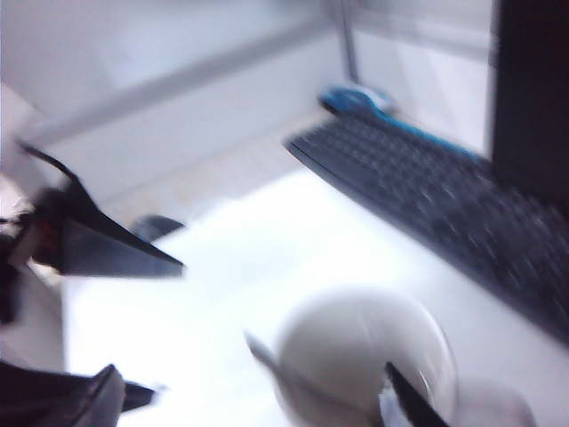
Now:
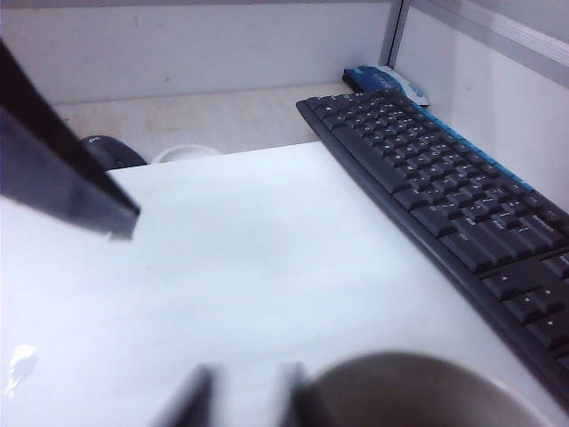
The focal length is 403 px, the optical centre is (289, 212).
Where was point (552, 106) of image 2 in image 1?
[482, 80]
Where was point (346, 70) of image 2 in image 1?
[318, 96]
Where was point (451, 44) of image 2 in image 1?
[394, 52]
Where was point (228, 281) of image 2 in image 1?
[262, 290]
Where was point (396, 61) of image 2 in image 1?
[358, 76]
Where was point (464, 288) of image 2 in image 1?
[428, 246]
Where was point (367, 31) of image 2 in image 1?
[327, 62]
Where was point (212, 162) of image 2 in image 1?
[230, 210]
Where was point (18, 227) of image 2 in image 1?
[111, 297]
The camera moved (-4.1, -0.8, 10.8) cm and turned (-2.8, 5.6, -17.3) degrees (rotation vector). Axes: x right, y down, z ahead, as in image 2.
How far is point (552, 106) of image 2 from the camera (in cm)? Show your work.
Match in image 1: (482, 80)
Lens distortion: small
With the camera's turn undone = (482, 80) rotated by (2.8, -5.6, 17.3) degrees = (470, 121)
Shift in x = 470 − 552 = -82 px
Pixels from centre = 470 − 289 = 181 px
Depth = (focal length × move right − pixels from centre × move ahead) ÷ shift = (403 × (-4.1) − 181 × 10.8) ÷ (-82) = (-1652.3 − 1954.8) ÷ (-82) = -3607.1 ÷ (-82) = 44.0 cm
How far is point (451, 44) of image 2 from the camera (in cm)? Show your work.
Match in image 1: (394, 52)
Lens distortion: small
With the camera's turn undone = (394, 52) rotated by (2.8, -5.6, 17.3) degrees = (400, 66)
Shift in x = 400 − 451 = -51 px
Pixels from centre = 400 − 289 = 111 px
Depth = (focal length × move right − pixels from centre × move ahead) ÷ shift = (403 × (-4.1) − 111 × 10.8) ÷ (-51) = (-1652.3 − 1198.8) ÷ (-51) = -2851.1 ÷ (-51) = 55.9 cm
